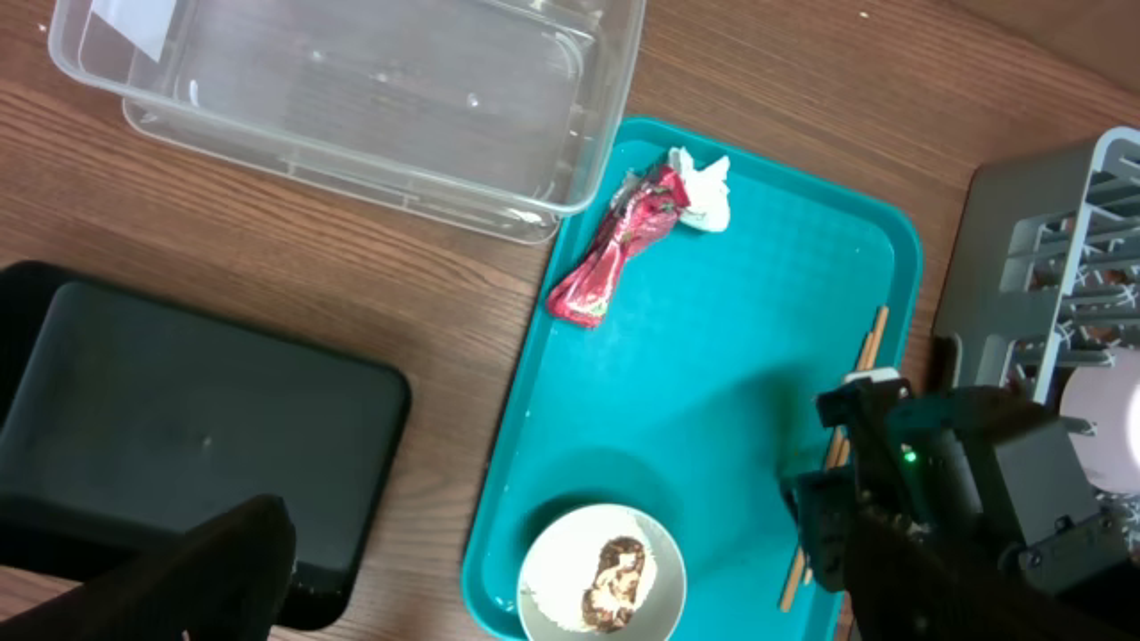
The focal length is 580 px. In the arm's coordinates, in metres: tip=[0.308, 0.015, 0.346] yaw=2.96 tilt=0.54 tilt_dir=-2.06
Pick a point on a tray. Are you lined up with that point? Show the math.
Tray: at (663, 424)
Spot straight below the gripper: (486, 391)
Offset right in the image ≈ 0.139 m
Offset up in the image ≈ -0.026 m
Image right, in the arm's axes = (cos(yaw), sin(yaw)) = (cos(2.96), sin(2.96)) = (-0.984, 0.181)
Image up, in the arm's axes = (-sin(yaw), cos(yaw)) = (-0.181, -0.984)
Move = offset right · image right + offset up · image up = 0.139 · (-0.984, 0.181) + (-0.026) · (-0.181, -0.984) = (-0.132, 0.051) m
Target = tip + move = (0.308, 0.015) + (-0.132, 0.051) = (0.176, 0.066) m
Length of the move = √((-0.132)² + 0.051²) = 0.142 m
Lined up (within 0.02 m)? 0.142 ≥ 0.02, so no
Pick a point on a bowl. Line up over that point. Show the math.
Bowl: at (560, 563)
Spot straight below the gripper: (486, 391)
Offset right in the image ≈ 0.055 m
Offset up in the image ≈ -0.126 m
Image right, in the arm's axes = (cos(yaw), sin(yaw)) = (cos(2.96), sin(2.96)) = (-0.984, 0.181)
Image up, in the arm's axes = (-sin(yaw), cos(yaw)) = (-0.181, -0.984)
Move = offset right · image right + offset up · image up = 0.055 · (-0.984, 0.181) + (-0.126) · (-0.181, -0.984) = (-0.031, 0.134) m
Target = tip + move = (0.308, 0.015) + (-0.031, 0.134) = (0.277, 0.149) m
Length of the move = √((-0.031)² + 0.134²) = 0.138 m
Already lined up (within 0.02 m)? 0.138 ≥ 0.02, so no
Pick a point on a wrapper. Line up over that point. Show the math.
Wrapper: at (651, 203)
Spot straight below the gripper: (486, 391)
Offset right in the image ≈ 0.114 m
Offset up in the image ≈ 0.139 m
Image right, in the arm's axes = (cos(yaw), sin(yaw)) = (cos(2.96), sin(2.96)) = (-0.984, 0.181)
Image up, in the arm's axes = (-sin(yaw), cos(yaw)) = (-0.181, -0.984)
Move = offset right · image right + offset up · image up = 0.114 · (-0.984, 0.181) + 0.139 · (-0.181, -0.984) = (-0.137, -0.116) m
Target = tip + move = (0.308, 0.015) + (-0.137, -0.116) = (0.171, -0.101) m
Length of the move = √((-0.137)² + (-0.116)²) = 0.180 m
Already lined up (within 0.02 m)? 0.180 ≥ 0.02, so no
